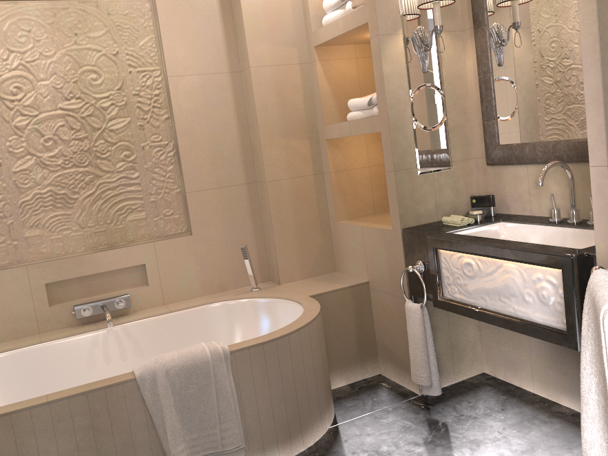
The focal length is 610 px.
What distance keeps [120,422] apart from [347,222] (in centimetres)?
171

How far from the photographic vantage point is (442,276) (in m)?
2.68

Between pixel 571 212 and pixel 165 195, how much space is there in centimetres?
209

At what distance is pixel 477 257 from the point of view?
2.44 metres

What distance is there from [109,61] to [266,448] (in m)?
2.11

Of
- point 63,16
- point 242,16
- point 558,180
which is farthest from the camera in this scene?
point 242,16

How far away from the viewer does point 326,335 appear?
3257 mm

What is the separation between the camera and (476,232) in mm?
2774

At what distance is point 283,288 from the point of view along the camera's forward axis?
11.3 feet

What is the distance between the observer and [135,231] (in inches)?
132

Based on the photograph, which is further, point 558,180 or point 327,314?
point 327,314

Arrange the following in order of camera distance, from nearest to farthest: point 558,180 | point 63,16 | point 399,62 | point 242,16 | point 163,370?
point 163,370
point 558,180
point 399,62
point 63,16
point 242,16

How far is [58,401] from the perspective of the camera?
223cm

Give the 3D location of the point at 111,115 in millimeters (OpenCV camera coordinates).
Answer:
(-1018, -598, 3260)

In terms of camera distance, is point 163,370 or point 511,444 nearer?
point 163,370

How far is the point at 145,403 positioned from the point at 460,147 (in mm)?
1908

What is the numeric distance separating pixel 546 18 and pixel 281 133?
1527 millimetres

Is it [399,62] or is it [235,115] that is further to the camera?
[235,115]

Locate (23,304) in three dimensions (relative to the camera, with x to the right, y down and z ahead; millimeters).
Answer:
(-1417, 384, 3127)

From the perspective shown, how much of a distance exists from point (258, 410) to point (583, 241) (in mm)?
1489

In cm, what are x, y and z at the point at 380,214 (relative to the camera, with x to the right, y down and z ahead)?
(46, -8, 367)

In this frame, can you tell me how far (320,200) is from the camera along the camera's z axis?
11.8 ft

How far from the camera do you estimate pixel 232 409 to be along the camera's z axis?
2.44 m
